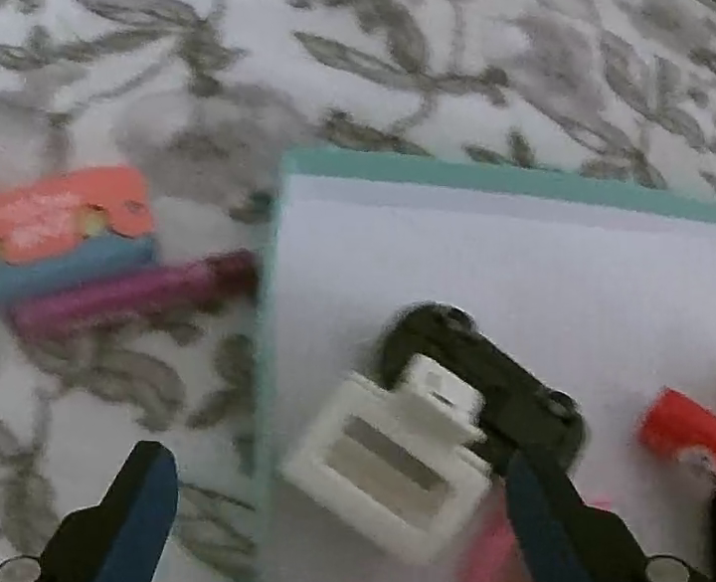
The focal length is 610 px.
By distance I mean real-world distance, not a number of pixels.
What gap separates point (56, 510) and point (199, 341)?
7.6 cm

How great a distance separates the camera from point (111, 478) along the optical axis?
181mm

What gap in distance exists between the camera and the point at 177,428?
7.53 inches

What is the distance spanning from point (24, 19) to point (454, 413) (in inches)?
9.91

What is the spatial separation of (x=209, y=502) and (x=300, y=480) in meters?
0.041

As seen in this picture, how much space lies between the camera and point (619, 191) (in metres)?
0.228

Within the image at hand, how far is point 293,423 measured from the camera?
19.7cm

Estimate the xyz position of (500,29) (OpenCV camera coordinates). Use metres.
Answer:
(0.071, -0.129, 0.278)

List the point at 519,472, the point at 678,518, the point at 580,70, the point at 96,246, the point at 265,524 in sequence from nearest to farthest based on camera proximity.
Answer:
1. the point at 519,472
2. the point at 265,524
3. the point at 96,246
4. the point at 678,518
5. the point at 580,70

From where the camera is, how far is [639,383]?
0.750ft

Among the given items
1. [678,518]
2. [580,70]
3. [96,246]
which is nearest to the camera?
[96,246]

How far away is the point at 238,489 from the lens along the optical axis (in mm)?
188

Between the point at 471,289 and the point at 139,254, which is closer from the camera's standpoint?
the point at 139,254

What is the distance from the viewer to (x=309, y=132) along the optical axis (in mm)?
240

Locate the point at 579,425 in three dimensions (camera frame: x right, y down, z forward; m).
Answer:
(0.073, 0.044, 0.190)

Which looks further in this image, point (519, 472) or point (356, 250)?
point (356, 250)

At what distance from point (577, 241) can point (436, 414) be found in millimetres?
120

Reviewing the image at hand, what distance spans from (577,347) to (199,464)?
0.482 feet

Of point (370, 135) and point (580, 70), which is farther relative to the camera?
point (580, 70)

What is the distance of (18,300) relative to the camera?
0.178 m

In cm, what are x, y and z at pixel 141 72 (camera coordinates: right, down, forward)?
(-9.1, -9.3, 23.5)

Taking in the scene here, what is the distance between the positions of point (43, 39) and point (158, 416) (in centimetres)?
17.8

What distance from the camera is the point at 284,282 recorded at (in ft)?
0.699
